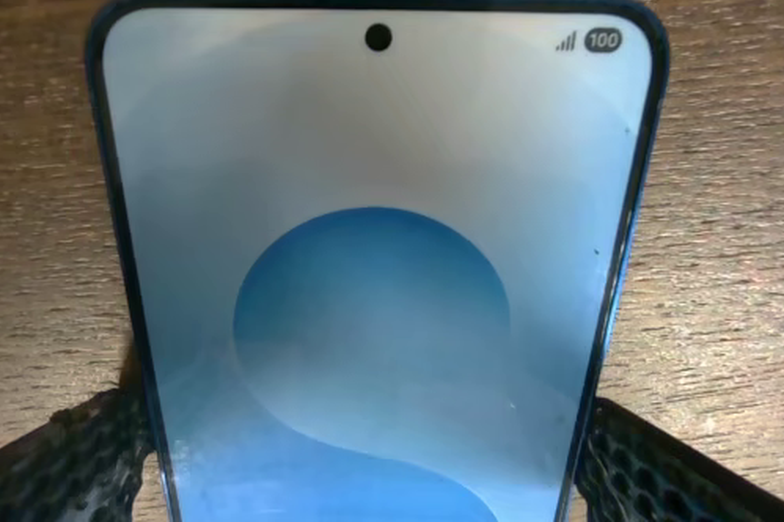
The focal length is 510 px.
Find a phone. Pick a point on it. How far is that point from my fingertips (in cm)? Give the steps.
Where the fingertips would meet: pixel (363, 420), depth ≈ 9.5 cm
Phone: pixel (376, 147), depth ≈ 6.6 cm
Forward = object depth - fingertip depth = 6.6 - 9.5 = -2.9 cm
Right of the fingertips ≈ 0.2 cm
Down from the fingertips ≈ -4.6 cm
Total distance = sqrt(forward^2 + right^2 + down^2) = sqrt((-2.9)^2 + 0.2^2 + (-4.6)^2) = 5.4 cm
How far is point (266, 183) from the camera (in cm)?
6.8
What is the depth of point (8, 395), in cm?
9.5
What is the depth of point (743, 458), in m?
0.104
